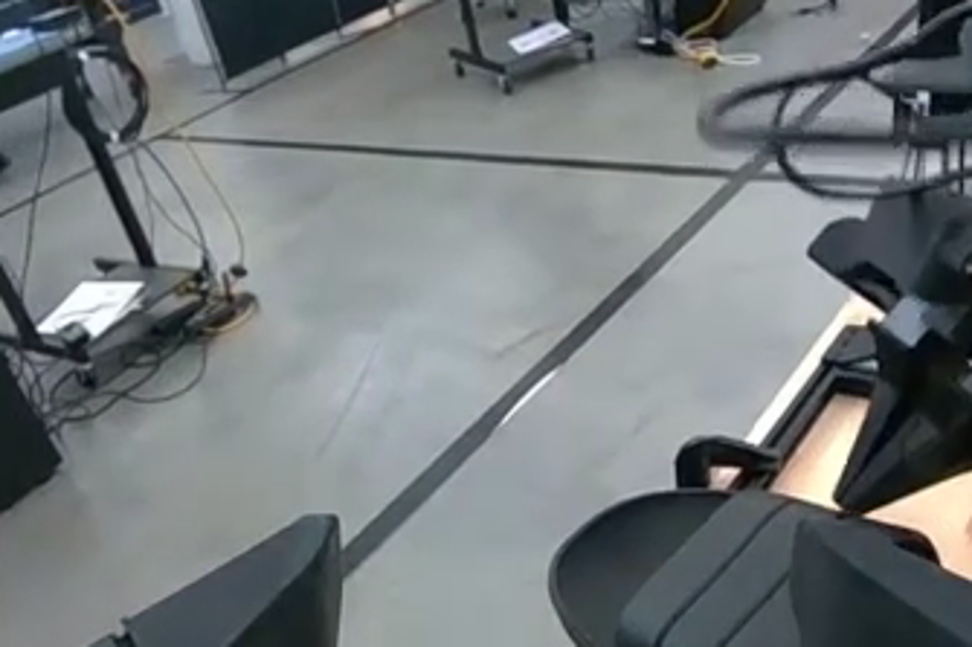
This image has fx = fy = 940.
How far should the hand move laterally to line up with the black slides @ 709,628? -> My estimate is 76 mm to the right.
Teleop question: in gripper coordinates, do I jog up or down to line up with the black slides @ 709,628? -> You'd move down.
